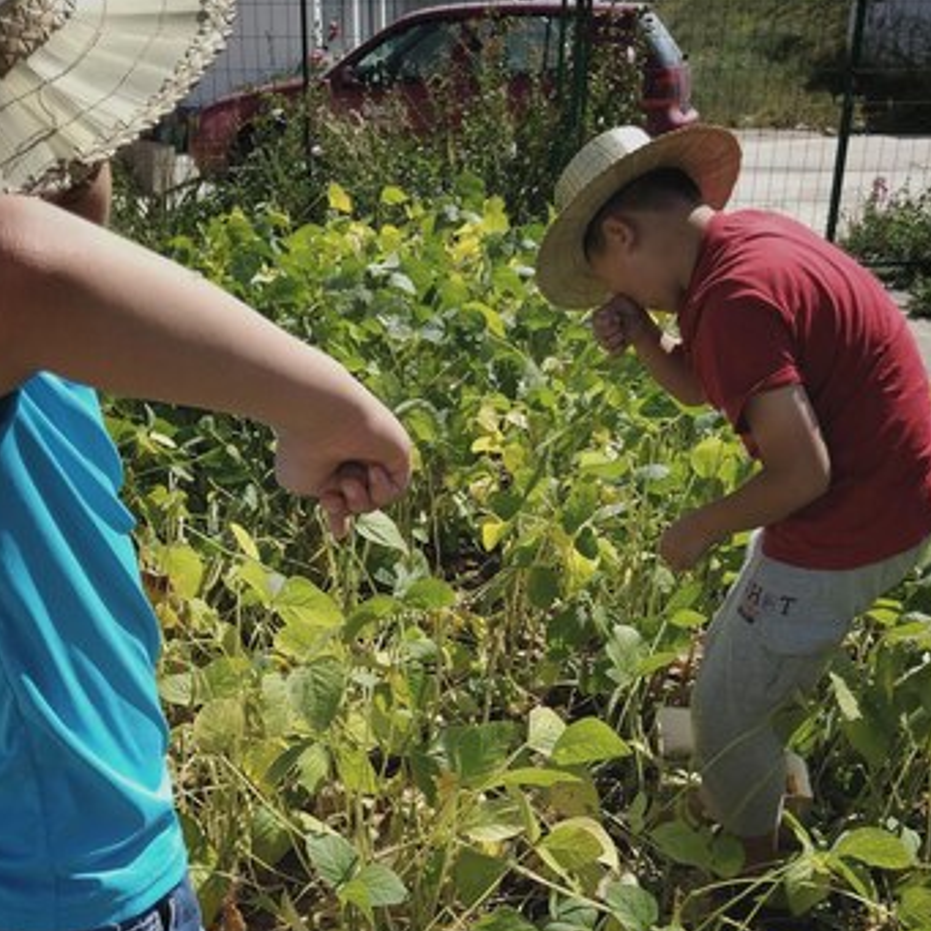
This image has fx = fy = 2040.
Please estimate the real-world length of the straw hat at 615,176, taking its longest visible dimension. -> About 0.34 meters.
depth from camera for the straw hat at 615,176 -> About 3.03 meters.
